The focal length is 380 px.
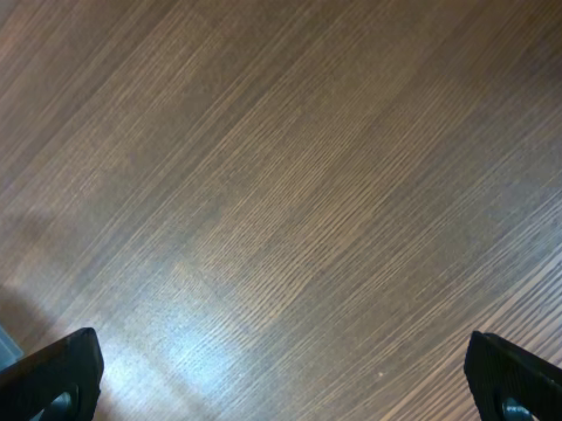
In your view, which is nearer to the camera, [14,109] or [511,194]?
[511,194]

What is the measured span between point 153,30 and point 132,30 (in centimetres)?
2.1

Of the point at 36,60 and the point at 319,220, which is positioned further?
the point at 36,60

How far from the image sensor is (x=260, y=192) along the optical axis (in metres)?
0.325

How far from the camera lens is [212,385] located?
1.114ft

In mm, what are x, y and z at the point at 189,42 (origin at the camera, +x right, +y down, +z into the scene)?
(-80, -148, 334)

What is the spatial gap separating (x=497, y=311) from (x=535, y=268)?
0.044m

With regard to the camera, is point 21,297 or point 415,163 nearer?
point 415,163

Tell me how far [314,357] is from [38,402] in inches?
10.78

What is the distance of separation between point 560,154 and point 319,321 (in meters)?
0.228

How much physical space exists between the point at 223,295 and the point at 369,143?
0.591 ft

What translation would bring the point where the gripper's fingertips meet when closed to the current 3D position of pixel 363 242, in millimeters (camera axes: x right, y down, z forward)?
(65, -8, 215)

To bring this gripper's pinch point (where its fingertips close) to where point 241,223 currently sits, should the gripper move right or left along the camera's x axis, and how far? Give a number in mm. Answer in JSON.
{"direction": "left", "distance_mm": 36}

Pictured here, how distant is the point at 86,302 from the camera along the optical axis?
14.27 inches

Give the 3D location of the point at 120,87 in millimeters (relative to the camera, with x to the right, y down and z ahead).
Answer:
(-146, -113, 349)

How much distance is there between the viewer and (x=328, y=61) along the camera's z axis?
12.22 inches

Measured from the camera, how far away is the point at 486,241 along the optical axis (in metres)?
0.290

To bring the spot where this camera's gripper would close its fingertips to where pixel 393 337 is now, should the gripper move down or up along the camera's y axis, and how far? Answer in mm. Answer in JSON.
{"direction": "down", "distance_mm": 69}

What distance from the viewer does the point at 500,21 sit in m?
0.283

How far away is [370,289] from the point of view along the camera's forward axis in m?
0.309

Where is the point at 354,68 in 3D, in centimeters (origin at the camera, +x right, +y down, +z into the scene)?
(6.0, -11.6, 30.7)

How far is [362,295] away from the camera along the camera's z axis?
12.24 inches

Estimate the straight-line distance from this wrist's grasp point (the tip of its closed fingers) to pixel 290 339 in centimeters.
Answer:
24.1

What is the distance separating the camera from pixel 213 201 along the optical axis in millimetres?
334

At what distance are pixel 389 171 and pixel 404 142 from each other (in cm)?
2.6
